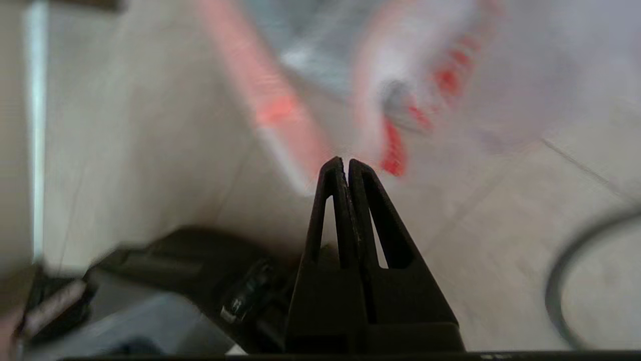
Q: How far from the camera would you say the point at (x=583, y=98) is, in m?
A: Around 0.353 metres
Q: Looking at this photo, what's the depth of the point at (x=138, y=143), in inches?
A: Around 23.9 inches
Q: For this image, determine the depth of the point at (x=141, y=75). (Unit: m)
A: Around 0.563 metres
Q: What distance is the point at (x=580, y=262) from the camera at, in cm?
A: Around 40.3 centimetres
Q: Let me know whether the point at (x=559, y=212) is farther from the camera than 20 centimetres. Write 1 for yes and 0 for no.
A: 1
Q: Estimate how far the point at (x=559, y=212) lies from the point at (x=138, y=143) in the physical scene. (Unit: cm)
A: Around 68.1 centimetres
